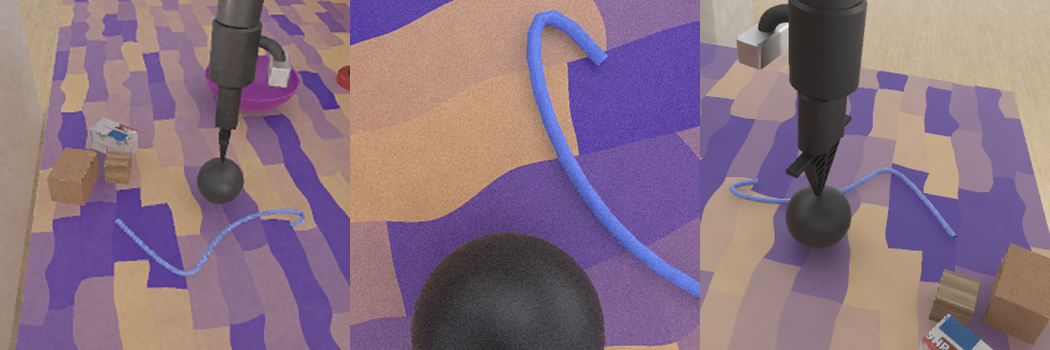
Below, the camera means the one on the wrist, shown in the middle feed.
Is the gap between the camera and the ball at (508,309) smaller than 8 cm? Answer yes or no.
no
Estimate how far from the lens the point at (632,230) is. In cm, please.
The range from the camera to the point at (632,230) is 21.1 cm.
Can you tell how much farther the camera is from the point at (667,31) than from the point at (520,239) (cm)?
Taking the point at (520,239) as the reference, the point at (667,31) is farther away by 5.1 cm.
